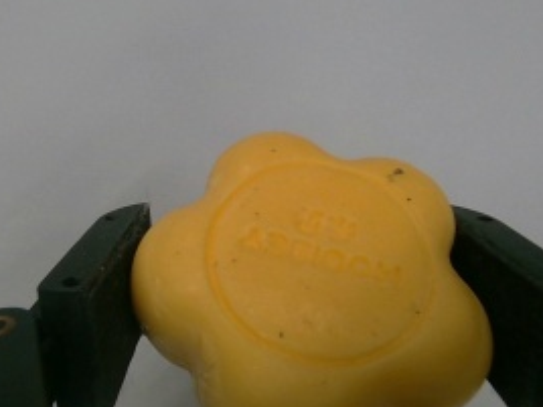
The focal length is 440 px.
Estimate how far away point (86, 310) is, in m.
0.067
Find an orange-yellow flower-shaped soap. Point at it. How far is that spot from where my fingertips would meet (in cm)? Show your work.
Where the fingertips would meet: pixel (282, 238), depth ≈ 11.4 cm
Orange-yellow flower-shaped soap: pixel (302, 296), depth ≈ 6.7 cm
Ahead = object depth − fingertip depth = 6.7 − 11.4 = -4.7 cm
Right of the fingertips ≈ -0.1 cm
Down from the fingertips ≈ 0.6 cm
Total distance = √(ahead² + right² + down²) = √((-4.7)² + (-0.1)² + 0.6²) = 4.7 cm
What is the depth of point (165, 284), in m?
0.072
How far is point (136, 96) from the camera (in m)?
0.169
